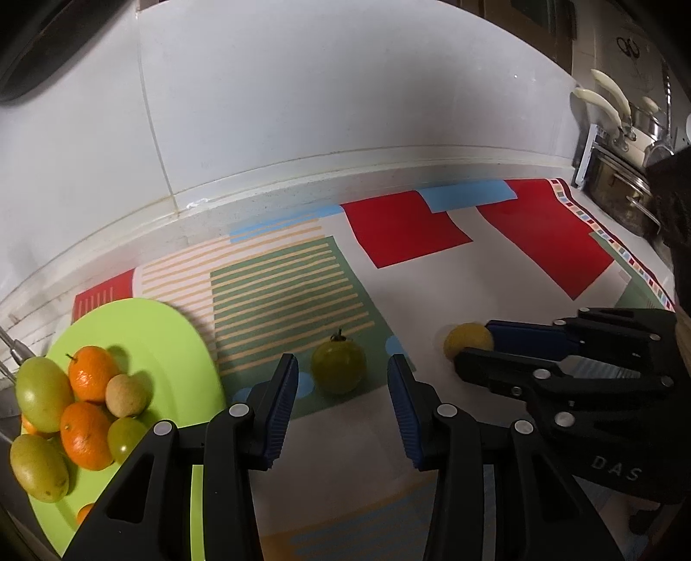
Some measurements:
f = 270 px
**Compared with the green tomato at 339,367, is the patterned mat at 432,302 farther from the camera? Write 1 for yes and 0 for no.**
1

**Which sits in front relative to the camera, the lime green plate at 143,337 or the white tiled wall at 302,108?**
the lime green plate

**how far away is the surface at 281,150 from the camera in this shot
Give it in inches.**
8.1 in

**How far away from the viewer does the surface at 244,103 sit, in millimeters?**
163 mm

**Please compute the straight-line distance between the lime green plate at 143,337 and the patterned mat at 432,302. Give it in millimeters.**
200 mm

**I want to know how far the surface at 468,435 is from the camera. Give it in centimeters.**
6.2 cm

